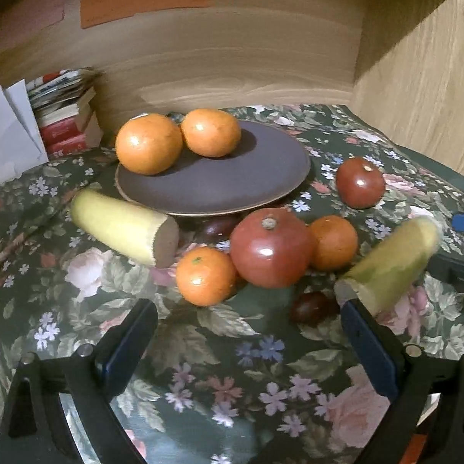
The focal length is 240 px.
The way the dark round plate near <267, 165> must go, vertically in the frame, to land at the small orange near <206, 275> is down.
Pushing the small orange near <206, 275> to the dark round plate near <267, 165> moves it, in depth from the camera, farther
